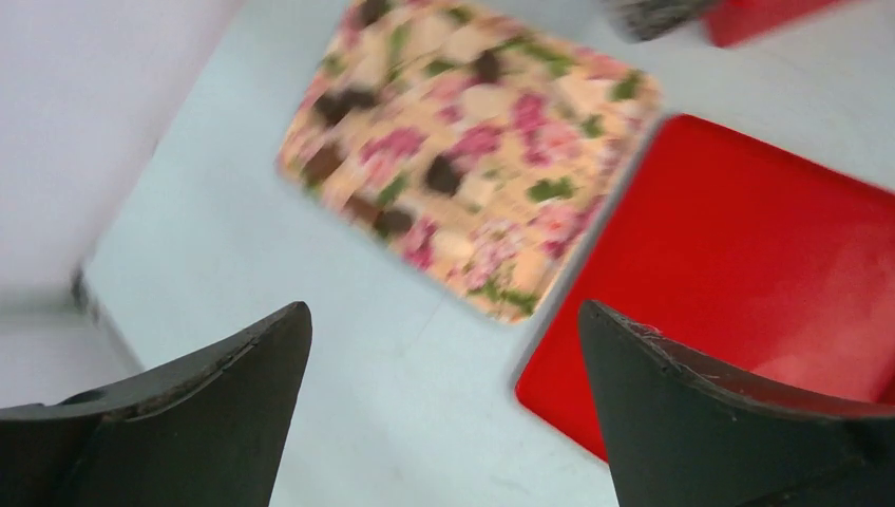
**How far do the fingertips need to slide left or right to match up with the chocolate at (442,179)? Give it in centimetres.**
0.4 cm to the left

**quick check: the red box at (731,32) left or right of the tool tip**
right

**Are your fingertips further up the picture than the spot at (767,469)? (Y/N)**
Y

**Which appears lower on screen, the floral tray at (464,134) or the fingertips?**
the fingertips

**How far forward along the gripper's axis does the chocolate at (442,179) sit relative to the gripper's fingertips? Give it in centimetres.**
22.0 cm

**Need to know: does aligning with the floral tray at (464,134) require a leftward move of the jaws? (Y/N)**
N

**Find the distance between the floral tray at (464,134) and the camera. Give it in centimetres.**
39.0 cm

